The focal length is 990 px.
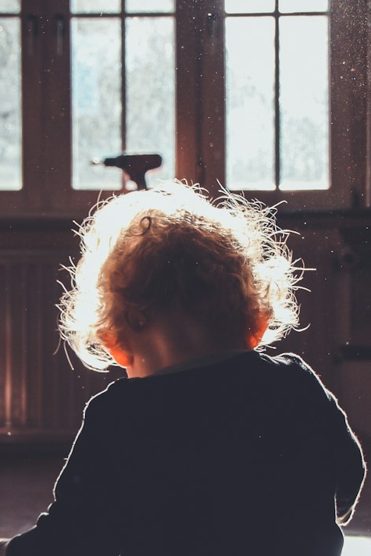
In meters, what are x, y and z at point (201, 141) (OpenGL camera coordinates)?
(0.05, 0.45, -3.26)

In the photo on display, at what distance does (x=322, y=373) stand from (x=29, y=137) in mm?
1233

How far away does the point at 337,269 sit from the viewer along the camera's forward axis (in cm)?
322

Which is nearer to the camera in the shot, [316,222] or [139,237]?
[139,237]

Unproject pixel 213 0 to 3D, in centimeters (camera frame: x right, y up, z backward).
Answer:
(9, 91, -326)

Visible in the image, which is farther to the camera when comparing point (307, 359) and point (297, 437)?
point (307, 359)

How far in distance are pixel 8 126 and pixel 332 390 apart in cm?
136

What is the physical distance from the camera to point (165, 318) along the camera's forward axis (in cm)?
94

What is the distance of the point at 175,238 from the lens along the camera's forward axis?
94cm

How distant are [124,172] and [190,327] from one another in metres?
2.24

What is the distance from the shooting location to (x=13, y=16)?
3245 mm

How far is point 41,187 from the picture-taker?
3.25m

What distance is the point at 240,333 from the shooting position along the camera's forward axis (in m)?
0.95

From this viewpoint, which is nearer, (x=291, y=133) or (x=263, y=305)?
(x=263, y=305)

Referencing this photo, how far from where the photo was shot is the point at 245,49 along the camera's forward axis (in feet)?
10.7

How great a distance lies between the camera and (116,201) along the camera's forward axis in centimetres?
107

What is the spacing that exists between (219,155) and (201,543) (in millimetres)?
2488

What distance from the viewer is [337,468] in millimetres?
954

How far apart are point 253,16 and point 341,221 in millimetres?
731

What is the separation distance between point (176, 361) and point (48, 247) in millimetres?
2289

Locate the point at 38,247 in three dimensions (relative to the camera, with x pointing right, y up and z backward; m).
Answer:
(-0.47, 0.10, -3.17)
